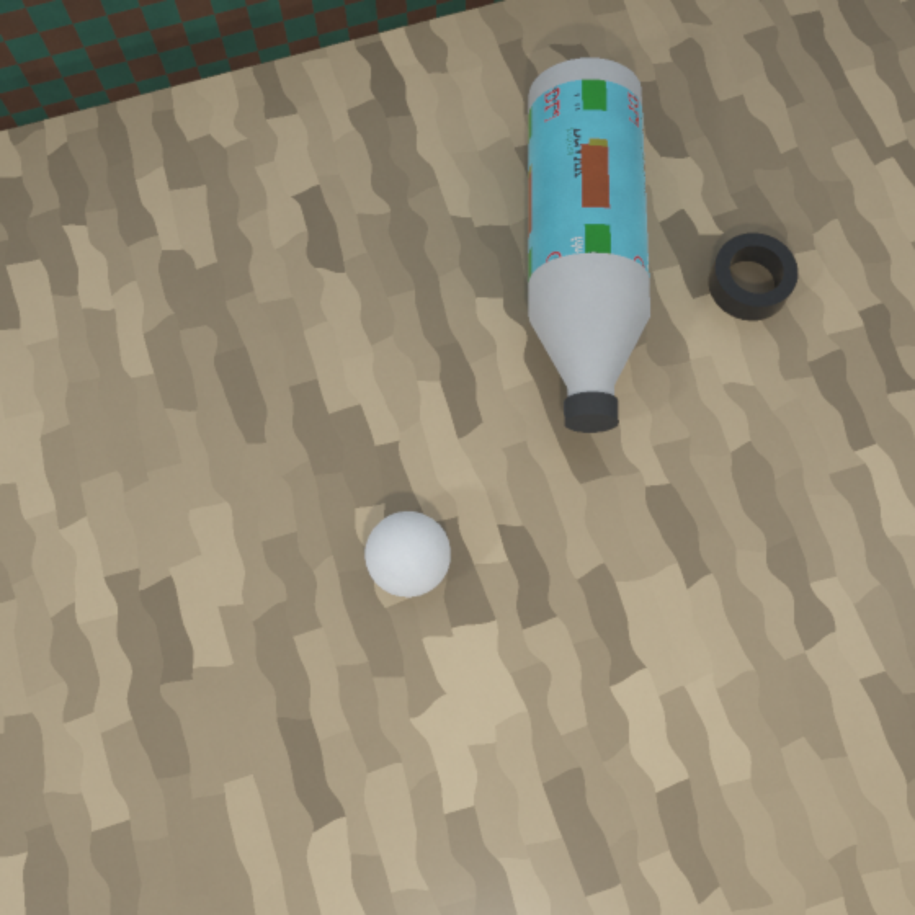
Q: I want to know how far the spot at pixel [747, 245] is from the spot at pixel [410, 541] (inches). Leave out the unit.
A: 10.9
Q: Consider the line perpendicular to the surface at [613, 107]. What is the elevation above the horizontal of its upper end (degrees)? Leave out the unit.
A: 68
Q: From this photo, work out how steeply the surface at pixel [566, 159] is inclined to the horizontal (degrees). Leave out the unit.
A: 26
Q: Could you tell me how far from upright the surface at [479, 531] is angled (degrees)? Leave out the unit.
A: 90
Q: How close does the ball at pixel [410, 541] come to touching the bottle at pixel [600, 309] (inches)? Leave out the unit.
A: 3.5
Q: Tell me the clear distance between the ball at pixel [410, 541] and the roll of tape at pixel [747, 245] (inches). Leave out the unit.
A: 8.7
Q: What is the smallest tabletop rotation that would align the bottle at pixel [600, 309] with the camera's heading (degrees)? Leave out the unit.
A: 1
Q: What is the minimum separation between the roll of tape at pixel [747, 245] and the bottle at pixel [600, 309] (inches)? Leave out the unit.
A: 1.8
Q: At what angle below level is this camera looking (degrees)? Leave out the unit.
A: 71
